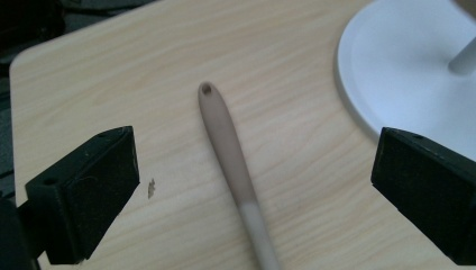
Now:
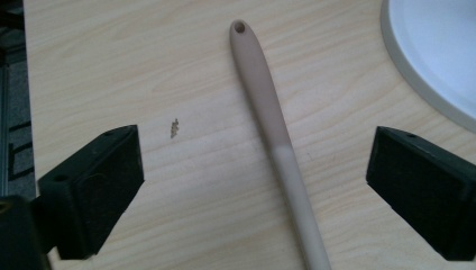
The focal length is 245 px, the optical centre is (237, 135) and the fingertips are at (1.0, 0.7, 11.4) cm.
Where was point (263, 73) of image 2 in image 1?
[228, 129]
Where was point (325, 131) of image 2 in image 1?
[289, 181]
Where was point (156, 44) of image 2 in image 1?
[132, 107]
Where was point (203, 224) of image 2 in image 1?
out of view
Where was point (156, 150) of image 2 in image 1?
[135, 211]
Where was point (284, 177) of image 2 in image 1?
[252, 230]
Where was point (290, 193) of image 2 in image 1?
[257, 245]
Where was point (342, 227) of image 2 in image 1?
out of view
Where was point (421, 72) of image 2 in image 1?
[368, 119]
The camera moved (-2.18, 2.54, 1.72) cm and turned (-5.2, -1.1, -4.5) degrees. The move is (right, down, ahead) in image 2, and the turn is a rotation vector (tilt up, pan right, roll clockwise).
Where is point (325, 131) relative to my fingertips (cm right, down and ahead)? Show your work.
In image 1: (289, 181)
Lens distortion: small
Corrected for the turn = (289, 181) rotated by (5.2, 1.1, 4.5) degrees = (290, 163)
Disparity in x = 290 − 325 = -35 px
Pixels from centre = 290 − 237 = 53 px
Depth = (focal length × move right − pixels from centre × move ahead) / disparity = (245 × (-2.18) − 53 × 1.72) / (-35) = (-534.1 − 91.16) / (-35) = -625.26 / (-35) = 17.9 cm
Right of the camera = (x − centre x) × depth / focal length = (325 − 237) × 17.9 / 245 = 6.4 cm
Down from the camera = (y − centre y) × depth / focal length = (131 − 135) × 17.9 / 245 = -0.3 cm
Offset = (right, down, depth) − fingertips = (6.4, -0.3, 17.9) − (1.0, 0.7, 11.4) = (5.4, -1.0, 6.5) cm
Between the fingers? no
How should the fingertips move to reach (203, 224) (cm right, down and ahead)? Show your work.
In image 1: out of view, so can't triangulate
Depth ≈ 16.4 cm
Right of the camera = (x − centre x) × depth / focal length = (203 − 237) × 16.4 / 245 = -2.3 cm
Down from the camera = (y − centre y) × depth / focal length = (224 − 135) × 16.4 / 245 = 6.0 cm
Offset = (right, down, depth) − fingertips = (-2.3, 6.0, 16.4) − (1.0, 0.7, 11.4) = (-3.3, 5.3, 5.0) cm
Between the fingers? no
